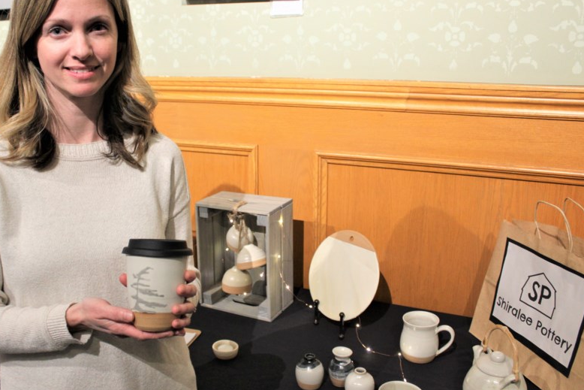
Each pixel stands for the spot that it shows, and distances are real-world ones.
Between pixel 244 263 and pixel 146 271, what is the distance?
724 millimetres

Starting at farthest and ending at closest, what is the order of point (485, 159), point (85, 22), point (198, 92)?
1. point (198, 92)
2. point (485, 159)
3. point (85, 22)

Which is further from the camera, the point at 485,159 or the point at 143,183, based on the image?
the point at 485,159

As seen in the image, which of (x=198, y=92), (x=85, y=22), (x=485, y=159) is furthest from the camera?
(x=198, y=92)

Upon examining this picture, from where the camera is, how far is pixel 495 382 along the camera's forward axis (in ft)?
3.84

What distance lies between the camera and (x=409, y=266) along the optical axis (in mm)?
1700

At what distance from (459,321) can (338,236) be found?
1.35ft

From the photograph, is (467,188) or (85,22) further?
(467,188)

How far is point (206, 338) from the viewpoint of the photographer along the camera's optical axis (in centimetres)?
151

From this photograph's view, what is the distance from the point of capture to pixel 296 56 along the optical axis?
1.75 m

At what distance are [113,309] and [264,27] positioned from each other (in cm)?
114

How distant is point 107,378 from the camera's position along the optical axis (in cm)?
99

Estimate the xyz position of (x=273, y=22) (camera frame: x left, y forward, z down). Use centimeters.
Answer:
(6, 175, -54)

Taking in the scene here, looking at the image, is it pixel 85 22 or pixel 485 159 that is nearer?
pixel 85 22

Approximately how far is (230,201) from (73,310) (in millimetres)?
785

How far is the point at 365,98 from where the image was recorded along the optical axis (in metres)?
1.65

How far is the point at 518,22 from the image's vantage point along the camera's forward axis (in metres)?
1.49

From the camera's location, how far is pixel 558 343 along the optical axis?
1.22m

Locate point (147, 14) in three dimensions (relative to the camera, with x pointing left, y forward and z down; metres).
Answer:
(0.51, 1.93, -0.63)

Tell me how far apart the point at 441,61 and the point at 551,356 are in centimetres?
81

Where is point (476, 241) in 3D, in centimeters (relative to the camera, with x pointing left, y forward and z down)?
(-52, 161, 13)

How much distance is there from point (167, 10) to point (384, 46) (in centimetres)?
77

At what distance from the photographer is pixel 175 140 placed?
1.95 m
